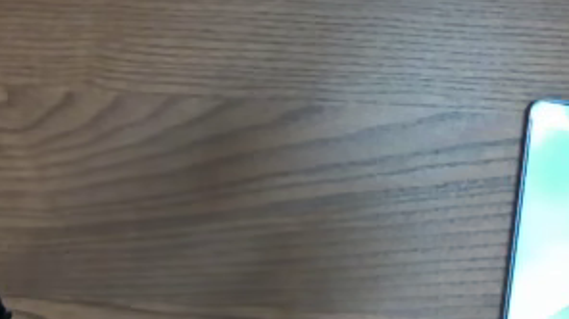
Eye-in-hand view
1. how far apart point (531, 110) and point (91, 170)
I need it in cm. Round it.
~26 cm
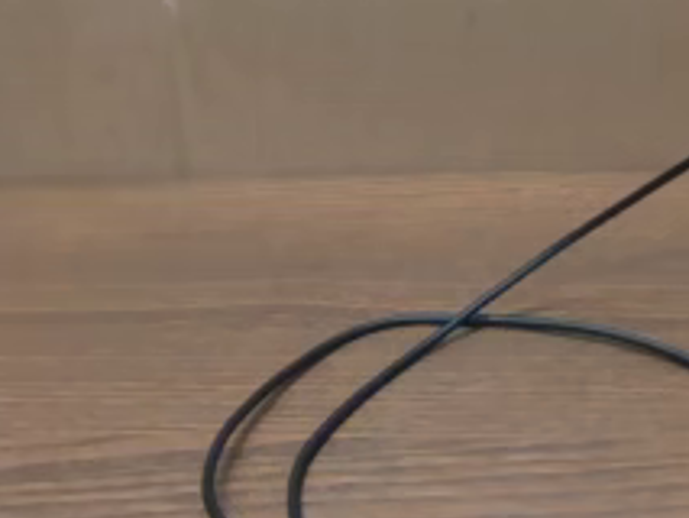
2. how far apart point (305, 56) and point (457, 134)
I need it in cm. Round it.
~10 cm
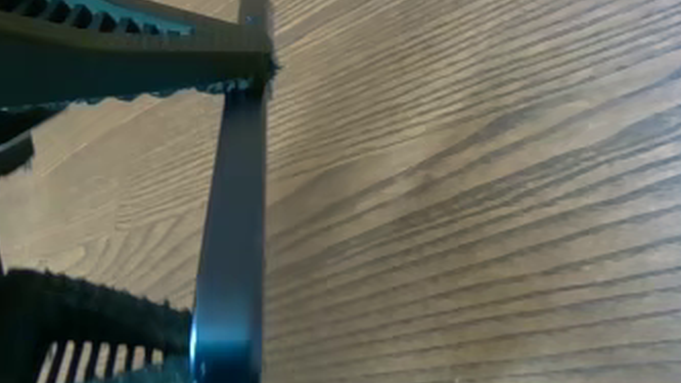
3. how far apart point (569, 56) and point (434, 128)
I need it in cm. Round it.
~6 cm
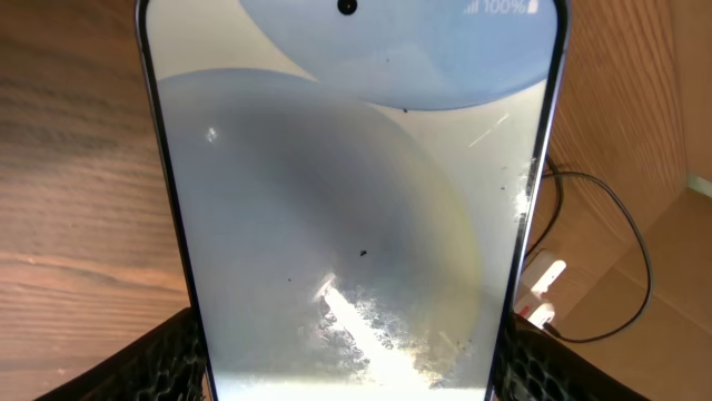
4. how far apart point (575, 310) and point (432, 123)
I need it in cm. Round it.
~92 cm
